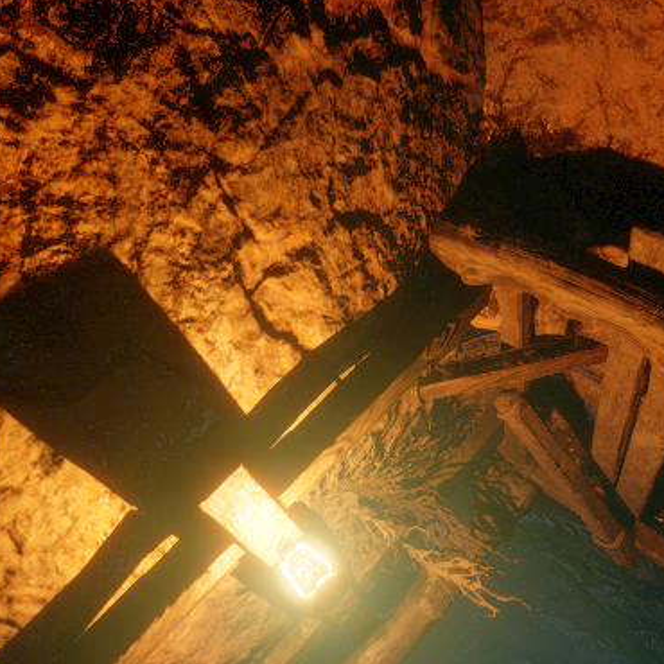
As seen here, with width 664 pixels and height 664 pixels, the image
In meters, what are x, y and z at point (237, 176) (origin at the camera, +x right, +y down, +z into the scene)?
(-0.38, -0.62, 2.49)

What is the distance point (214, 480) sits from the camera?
263 centimetres

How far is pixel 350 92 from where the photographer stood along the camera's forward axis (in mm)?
2863

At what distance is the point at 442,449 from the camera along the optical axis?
5.32 metres

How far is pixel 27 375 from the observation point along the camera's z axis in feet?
7.47

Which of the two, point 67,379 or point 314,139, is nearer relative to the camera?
point 67,379

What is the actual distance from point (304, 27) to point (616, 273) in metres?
1.85

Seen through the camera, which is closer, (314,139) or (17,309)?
(17,309)

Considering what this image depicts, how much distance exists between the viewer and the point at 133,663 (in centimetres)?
285

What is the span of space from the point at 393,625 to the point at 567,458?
209 centimetres

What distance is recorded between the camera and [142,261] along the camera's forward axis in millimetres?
2352

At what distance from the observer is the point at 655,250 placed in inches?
109

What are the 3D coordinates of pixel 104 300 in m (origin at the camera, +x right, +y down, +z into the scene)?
(-0.89, -0.11, 2.33)

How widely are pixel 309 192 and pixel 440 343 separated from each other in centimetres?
126

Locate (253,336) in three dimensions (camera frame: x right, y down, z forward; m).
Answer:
(-0.40, 0.04, 3.05)

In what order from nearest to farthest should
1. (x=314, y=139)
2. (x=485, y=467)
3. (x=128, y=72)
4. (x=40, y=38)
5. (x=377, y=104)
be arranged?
(x=40, y=38), (x=128, y=72), (x=314, y=139), (x=377, y=104), (x=485, y=467)

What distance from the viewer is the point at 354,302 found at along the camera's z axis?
3.43 metres

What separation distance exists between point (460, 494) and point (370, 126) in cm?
469

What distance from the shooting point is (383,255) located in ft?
11.2

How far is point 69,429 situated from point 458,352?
3.10 m

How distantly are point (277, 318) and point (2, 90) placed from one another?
1.60m

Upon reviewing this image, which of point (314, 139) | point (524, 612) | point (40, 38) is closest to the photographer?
point (40, 38)

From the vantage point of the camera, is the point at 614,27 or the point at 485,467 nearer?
the point at 614,27
